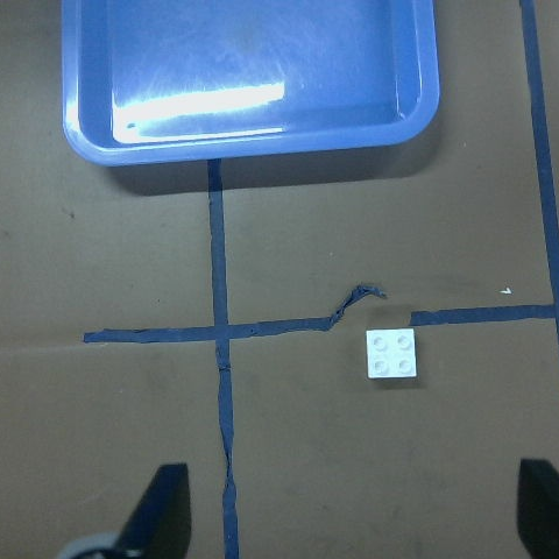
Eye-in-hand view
Q: Say whether the white block near column 390, row 348 is left of the gripper. (Y/N)
A: N.
Q: Could you estimate how far the white block near column 390, row 348 is from the camera, in cm? Round it.
A: About 36 cm.
